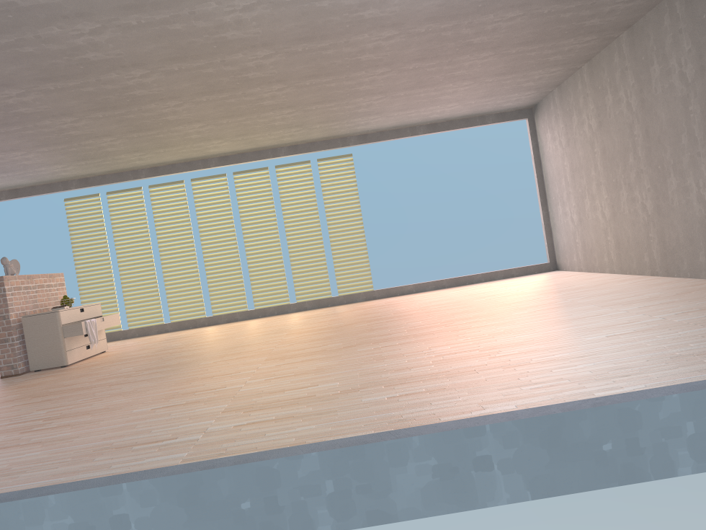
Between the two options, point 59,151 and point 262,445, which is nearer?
point 262,445

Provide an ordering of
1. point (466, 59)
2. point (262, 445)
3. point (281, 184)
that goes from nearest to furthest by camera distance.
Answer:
point (262, 445)
point (466, 59)
point (281, 184)

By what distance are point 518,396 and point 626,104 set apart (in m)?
4.98

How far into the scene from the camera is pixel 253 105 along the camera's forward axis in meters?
6.95

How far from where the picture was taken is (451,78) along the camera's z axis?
7.10 metres

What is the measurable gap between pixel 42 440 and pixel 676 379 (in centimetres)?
299

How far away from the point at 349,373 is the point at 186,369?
6.19ft

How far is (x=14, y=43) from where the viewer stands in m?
4.37

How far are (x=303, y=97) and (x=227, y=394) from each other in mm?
4116

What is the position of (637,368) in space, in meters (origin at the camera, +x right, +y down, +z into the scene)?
(1.24, 0.45, 2.79)

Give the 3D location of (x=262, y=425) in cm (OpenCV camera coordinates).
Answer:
(-40, 71, 284)

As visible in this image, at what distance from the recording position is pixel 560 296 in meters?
6.05

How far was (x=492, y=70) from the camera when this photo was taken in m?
7.04

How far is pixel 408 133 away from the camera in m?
9.58

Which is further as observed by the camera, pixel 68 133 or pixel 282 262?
pixel 282 262

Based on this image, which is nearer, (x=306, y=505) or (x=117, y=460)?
(x=306, y=505)

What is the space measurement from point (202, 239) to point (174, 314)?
3.91ft

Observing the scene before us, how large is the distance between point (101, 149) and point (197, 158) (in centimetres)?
172

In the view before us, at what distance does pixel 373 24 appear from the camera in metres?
5.08

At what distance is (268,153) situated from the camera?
9570mm

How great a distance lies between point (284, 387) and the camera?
3.65 m

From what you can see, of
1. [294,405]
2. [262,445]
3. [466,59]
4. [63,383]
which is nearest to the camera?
[262,445]

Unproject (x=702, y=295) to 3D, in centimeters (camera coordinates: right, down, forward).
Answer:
(256, 22, 466)
